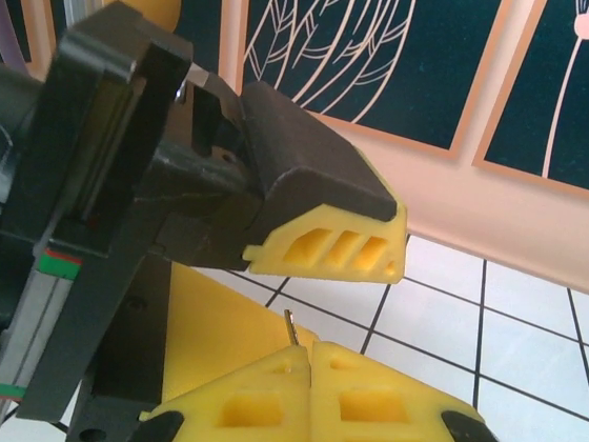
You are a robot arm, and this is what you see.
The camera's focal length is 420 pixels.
When point column 503, row 137 and point column 398, row 216 are compared by distance to the camera, the closer is point column 398, row 216.
The distance between the camera and point column 377, row 157 comes out to 56.9 cm.
The camera sees point column 287, row 337 at a depth of 14.3 cm.
Between point column 199, row 158 and point column 476, row 173, the one that comes first in depth is point column 199, row 158.
Looking through the camera, point column 354, row 82 is about 53.8 cm away.
